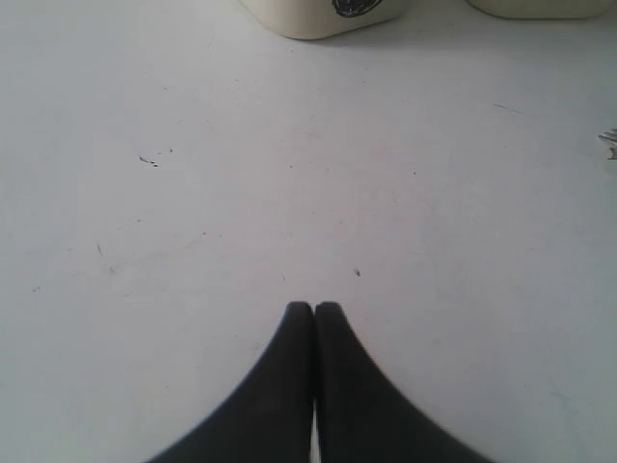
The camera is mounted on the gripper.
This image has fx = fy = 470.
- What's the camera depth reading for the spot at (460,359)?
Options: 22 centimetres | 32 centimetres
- 22 centimetres
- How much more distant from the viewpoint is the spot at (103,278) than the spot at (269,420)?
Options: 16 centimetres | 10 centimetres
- 16 centimetres
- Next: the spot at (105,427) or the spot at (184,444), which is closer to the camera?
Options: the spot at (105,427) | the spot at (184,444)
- the spot at (184,444)
